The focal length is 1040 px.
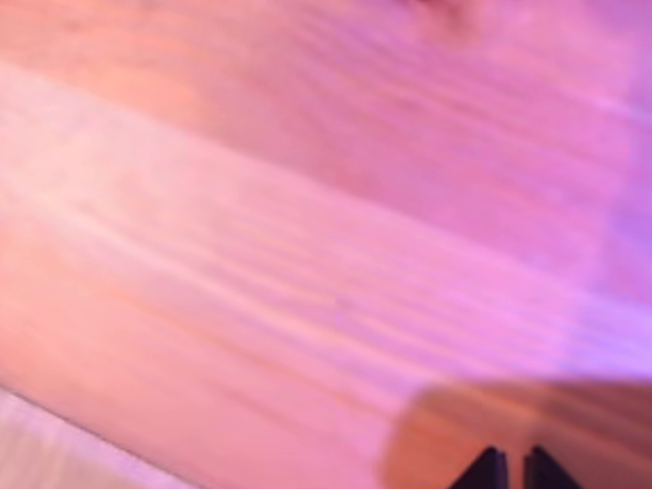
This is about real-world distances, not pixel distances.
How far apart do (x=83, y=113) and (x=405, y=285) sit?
0.116 meters

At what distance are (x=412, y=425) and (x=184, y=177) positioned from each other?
0.325 ft

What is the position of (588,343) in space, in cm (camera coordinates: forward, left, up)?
(24.8, -6.4, -2.4)

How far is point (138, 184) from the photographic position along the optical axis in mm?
312

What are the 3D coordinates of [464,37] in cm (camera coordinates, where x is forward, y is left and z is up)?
(28.1, -3.7, 5.6)

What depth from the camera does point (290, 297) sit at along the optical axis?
28.4 centimetres

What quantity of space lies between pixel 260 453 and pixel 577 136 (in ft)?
0.383

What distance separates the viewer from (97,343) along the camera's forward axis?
30.5cm

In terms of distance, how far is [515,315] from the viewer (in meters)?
0.258

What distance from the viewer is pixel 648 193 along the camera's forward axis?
251mm

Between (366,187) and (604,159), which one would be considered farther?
(366,187)

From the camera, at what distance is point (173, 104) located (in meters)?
0.313

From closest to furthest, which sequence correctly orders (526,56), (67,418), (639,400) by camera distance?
(639,400)
(526,56)
(67,418)

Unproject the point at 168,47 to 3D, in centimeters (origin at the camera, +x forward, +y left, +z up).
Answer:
(31.8, 4.5, 5.8)

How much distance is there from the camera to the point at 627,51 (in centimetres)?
26.1

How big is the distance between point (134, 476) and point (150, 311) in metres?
0.045

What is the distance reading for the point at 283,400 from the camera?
27.8 cm

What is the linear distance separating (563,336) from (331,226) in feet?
0.233

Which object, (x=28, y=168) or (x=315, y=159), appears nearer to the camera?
(x=315, y=159)

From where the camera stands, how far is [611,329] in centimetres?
24.7

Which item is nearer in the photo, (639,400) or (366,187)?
(639,400)

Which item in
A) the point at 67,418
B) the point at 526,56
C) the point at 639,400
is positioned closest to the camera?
the point at 639,400
